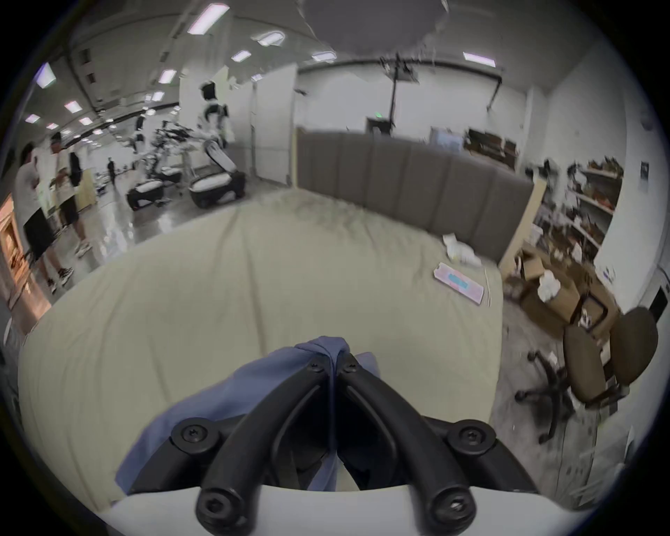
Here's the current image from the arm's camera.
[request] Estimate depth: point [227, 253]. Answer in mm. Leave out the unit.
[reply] 541
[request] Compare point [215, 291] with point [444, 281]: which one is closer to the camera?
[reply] point [215, 291]
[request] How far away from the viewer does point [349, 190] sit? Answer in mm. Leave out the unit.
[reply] 877
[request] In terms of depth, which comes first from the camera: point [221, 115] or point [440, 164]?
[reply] point [440, 164]
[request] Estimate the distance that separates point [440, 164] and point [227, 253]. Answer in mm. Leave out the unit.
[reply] 771
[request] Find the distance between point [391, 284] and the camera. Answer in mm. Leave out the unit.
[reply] 483
